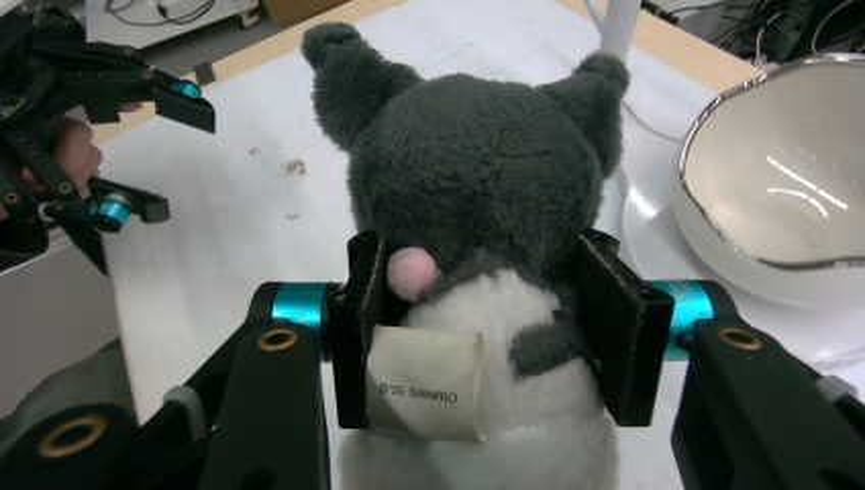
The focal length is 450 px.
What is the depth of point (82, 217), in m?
0.25
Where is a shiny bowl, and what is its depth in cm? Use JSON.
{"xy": [770, 192], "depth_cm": 28.8}
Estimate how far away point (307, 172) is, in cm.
38.6
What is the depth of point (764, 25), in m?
1.24
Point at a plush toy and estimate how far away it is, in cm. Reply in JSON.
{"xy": [484, 158], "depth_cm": 7.7}
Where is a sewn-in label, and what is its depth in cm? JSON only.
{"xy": [425, 364], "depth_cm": 6.8}
